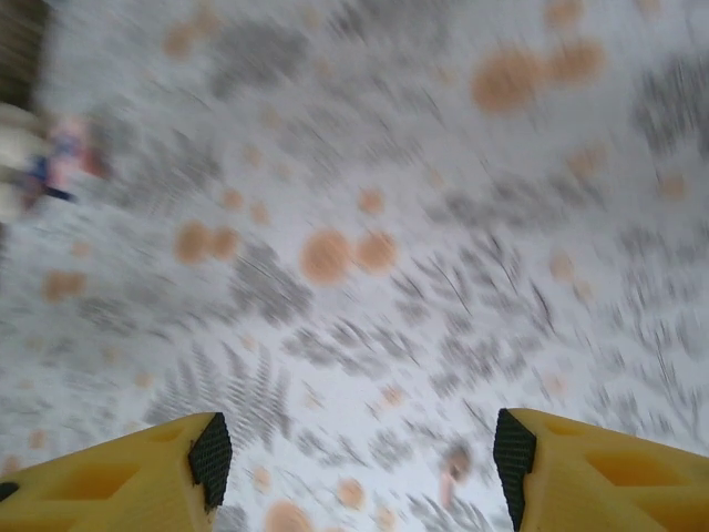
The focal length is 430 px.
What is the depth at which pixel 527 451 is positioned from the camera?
78 millimetres

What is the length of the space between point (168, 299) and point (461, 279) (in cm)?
26.8

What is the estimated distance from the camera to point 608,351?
0.230 metres

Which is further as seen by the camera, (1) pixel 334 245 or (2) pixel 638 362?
(1) pixel 334 245

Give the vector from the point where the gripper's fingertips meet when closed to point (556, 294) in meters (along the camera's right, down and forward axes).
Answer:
(0.113, -0.019, 0.154)

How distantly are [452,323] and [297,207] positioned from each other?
0.154 metres

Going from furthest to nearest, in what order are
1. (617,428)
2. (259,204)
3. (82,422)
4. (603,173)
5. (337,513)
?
(82,422)
(259,204)
(337,513)
(603,173)
(617,428)

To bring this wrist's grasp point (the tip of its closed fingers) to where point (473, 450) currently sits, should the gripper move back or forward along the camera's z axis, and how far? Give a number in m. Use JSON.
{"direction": "forward", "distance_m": 0.158}

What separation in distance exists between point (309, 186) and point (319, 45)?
12.8cm

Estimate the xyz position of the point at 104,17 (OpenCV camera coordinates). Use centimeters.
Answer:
(-32.7, -32.1, 55.2)

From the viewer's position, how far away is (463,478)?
0.251m

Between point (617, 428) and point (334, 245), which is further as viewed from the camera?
point (334, 245)

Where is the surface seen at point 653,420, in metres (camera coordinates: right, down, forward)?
(0.149, 0.078, 0.215)

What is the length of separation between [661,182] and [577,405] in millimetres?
130

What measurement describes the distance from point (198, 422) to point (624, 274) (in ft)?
0.764

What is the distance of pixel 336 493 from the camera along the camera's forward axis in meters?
0.285

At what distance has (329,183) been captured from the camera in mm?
336

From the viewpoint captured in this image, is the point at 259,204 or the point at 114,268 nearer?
the point at 259,204

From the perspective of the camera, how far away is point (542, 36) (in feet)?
0.920

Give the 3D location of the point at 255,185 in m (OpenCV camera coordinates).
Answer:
(-0.088, -0.069, 0.372)

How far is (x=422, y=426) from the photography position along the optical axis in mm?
268

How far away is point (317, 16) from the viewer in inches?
14.86

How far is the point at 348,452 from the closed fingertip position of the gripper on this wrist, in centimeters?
21.3

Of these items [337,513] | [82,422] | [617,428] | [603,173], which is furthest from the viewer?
[82,422]

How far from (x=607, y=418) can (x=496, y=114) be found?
193mm

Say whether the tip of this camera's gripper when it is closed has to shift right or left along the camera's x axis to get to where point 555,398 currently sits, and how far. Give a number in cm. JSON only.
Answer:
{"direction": "right", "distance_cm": 10.8}

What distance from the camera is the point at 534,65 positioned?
279 millimetres
